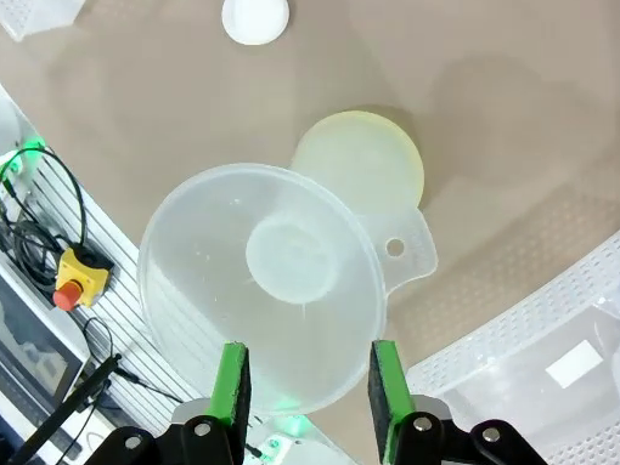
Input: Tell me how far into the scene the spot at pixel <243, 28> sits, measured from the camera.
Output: about 13.0 inches
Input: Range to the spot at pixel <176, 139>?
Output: about 15.4 inches
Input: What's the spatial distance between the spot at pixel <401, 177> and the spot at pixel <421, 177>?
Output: about 0.6 inches
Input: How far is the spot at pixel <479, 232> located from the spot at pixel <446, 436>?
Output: about 10.6 inches
